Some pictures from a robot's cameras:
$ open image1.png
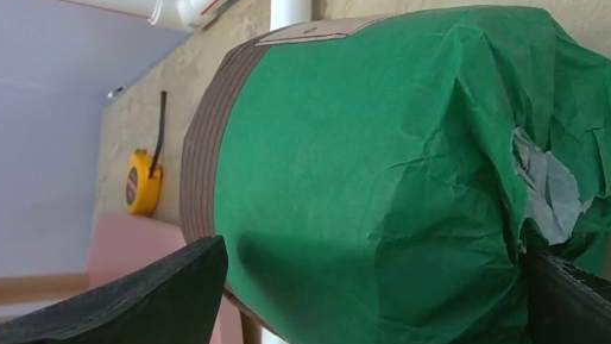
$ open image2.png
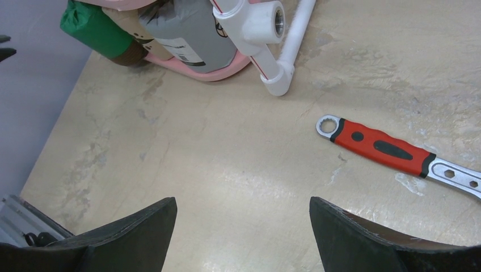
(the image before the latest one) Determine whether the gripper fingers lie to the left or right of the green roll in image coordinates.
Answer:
left
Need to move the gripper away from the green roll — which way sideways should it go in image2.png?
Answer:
right
